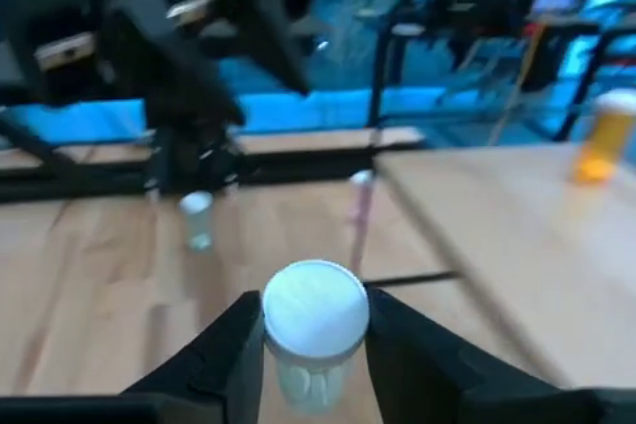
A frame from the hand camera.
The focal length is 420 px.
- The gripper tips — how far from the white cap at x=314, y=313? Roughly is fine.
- 11 mm
